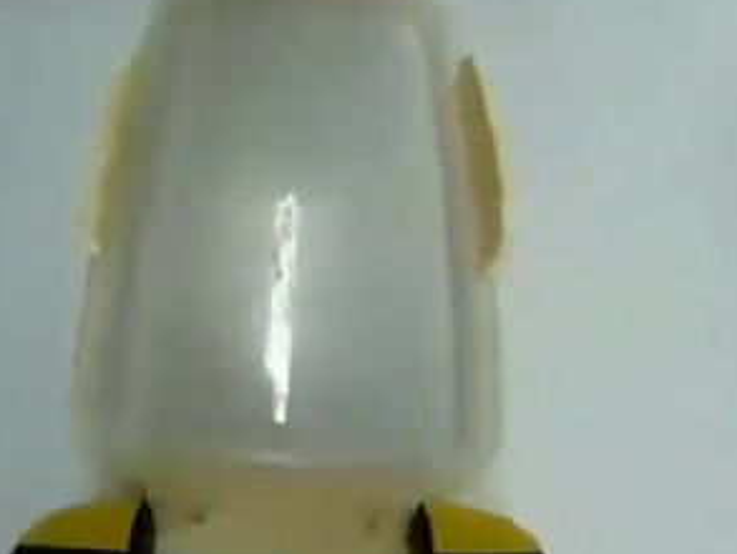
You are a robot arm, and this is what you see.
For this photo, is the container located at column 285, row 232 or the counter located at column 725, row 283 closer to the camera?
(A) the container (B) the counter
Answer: (A) the container
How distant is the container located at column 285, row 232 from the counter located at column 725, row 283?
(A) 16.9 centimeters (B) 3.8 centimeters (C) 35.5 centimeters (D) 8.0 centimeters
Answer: (A) 16.9 centimeters
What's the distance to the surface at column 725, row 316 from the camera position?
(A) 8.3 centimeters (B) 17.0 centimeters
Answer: (B) 17.0 centimeters
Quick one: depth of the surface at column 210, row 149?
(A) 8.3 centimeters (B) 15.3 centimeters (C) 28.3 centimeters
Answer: (B) 15.3 centimeters
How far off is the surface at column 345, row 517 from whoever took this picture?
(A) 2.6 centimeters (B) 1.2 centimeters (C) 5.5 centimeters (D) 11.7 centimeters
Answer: (D) 11.7 centimeters
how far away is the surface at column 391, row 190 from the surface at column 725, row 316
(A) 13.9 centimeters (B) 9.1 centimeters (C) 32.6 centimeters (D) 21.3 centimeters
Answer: (A) 13.9 centimeters
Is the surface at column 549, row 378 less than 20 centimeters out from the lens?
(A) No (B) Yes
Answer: (B) Yes
